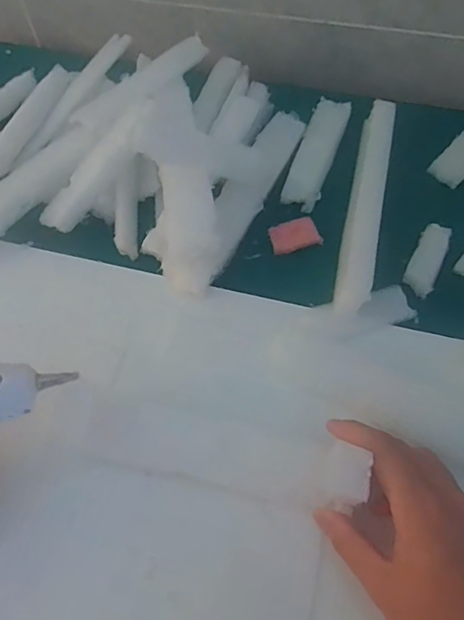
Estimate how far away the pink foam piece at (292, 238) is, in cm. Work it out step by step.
Edges: (270, 243), (317, 230)
Real span ≈ 4.3 cm
Span in the image = sqrt((317 - 270)^2 + (243 - 230)^2) = 49 px
Focal length ≈ 490 px
Distance = focal length * real span / span in the image = 490 * 4.3 / 49 = 43.0 cm
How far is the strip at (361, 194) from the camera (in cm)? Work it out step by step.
Edges: (380, 100), (349, 313)
Real span ≈ 18.6 cm
Span in the image = sqrt((380 - 349)^2 + (313 - 100)^2) = 215 px
Distance = focal length * real span / span in the image = 490 * 18.6 / 215 = 42.4 cm
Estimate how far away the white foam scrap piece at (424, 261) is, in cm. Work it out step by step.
Edges: (443, 226), (416, 296)
Real span ≈ 6.3 cm
Span in the image = sqrt((443 - 416)^2 + (296 - 226)^2) = 75 px
Distance = focal length * real span / span in the image = 490 * 6.3 / 75 = 41.2 cm
